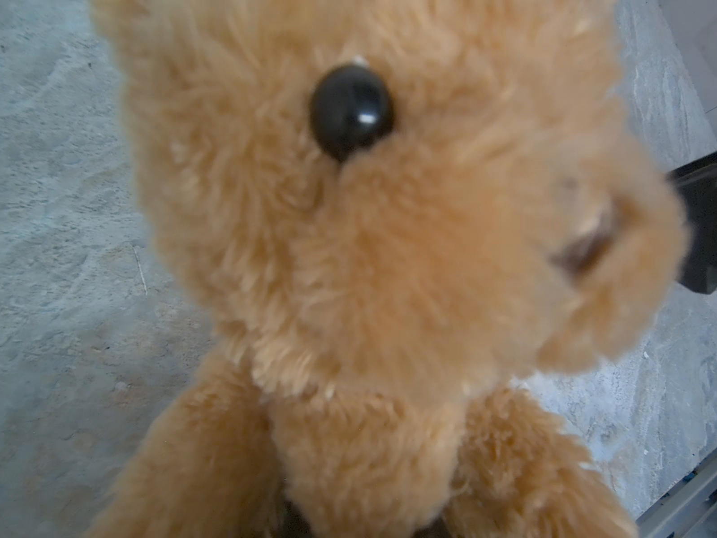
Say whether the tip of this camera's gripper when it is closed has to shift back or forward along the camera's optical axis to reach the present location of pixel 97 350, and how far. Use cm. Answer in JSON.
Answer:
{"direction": "forward", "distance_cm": 4.6}

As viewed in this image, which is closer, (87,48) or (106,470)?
(106,470)

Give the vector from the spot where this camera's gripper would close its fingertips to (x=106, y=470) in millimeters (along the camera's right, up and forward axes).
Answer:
(-109, -25, 36)

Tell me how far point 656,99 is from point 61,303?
680mm

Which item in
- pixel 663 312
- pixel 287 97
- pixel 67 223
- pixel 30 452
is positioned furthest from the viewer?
pixel 663 312

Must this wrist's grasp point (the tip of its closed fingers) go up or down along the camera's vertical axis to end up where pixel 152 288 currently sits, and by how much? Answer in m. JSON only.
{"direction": "up", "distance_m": 0.047}

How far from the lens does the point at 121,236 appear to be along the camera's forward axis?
0.153 metres

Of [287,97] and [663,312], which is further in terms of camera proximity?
[663,312]

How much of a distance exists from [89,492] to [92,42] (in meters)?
0.214

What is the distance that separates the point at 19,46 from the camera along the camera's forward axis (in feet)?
0.527

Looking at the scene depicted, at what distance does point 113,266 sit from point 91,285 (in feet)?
0.038

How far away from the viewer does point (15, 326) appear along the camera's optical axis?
0.129 m

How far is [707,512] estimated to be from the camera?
0.258 meters

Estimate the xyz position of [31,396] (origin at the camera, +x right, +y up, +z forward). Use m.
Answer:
(-0.138, -0.050, 0.125)

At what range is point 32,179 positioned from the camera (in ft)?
0.481

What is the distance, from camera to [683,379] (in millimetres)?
297

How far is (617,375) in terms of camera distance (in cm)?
26.3

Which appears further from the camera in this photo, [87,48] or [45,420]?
[87,48]

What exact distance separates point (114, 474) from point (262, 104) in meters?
0.159

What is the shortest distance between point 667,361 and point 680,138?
0.333 meters

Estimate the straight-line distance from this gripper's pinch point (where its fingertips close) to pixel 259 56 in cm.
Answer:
9.9

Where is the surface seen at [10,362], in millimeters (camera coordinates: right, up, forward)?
(-146, -37, 126)

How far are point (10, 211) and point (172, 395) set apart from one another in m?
0.107

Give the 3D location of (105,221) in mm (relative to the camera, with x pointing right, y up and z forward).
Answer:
(-126, 22, 152)

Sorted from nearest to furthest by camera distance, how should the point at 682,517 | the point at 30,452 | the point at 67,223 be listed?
the point at 30,452 → the point at 67,223 → the point at 682,517

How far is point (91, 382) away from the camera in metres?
0.133

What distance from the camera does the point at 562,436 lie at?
0.215 ft
